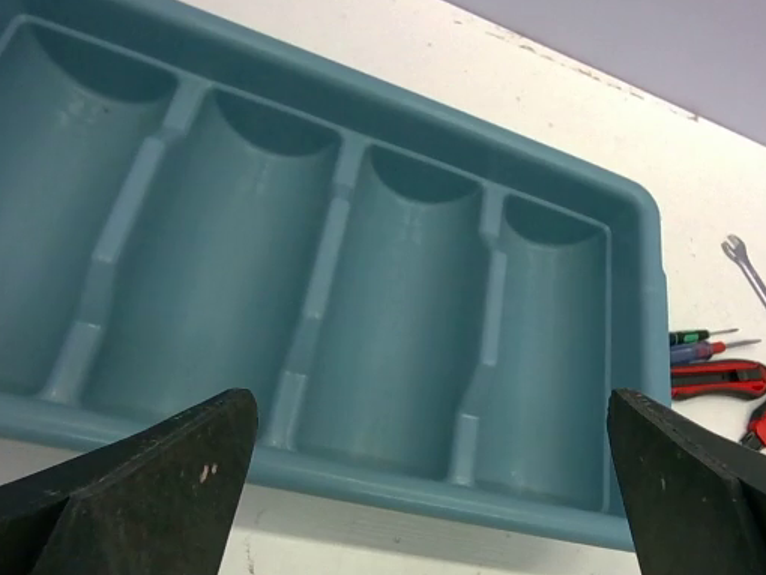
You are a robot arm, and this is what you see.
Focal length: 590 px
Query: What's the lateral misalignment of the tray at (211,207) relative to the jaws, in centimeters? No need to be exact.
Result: 17 centimeters left
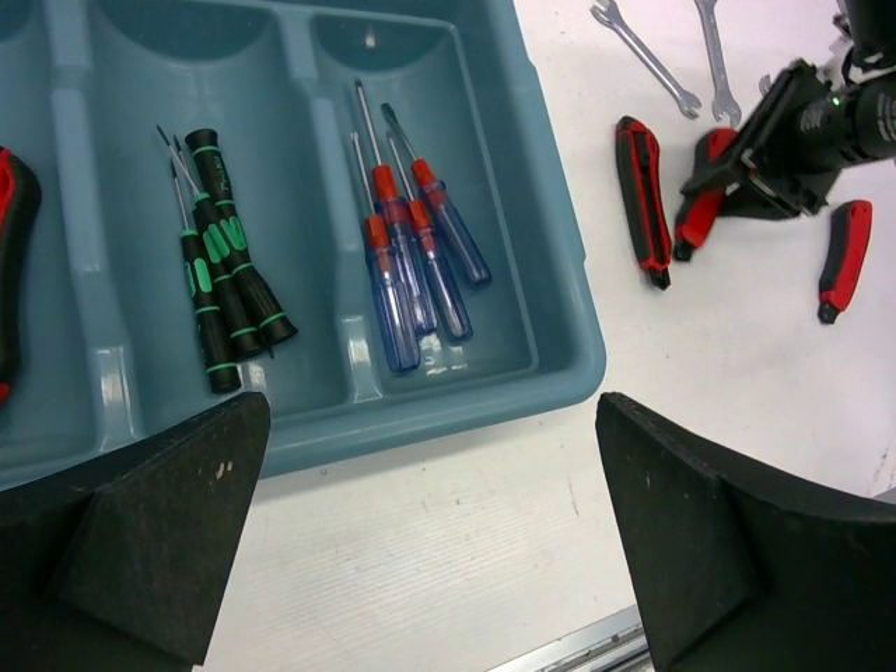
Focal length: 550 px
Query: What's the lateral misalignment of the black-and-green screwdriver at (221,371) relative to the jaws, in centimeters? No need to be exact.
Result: 12 centimeters left
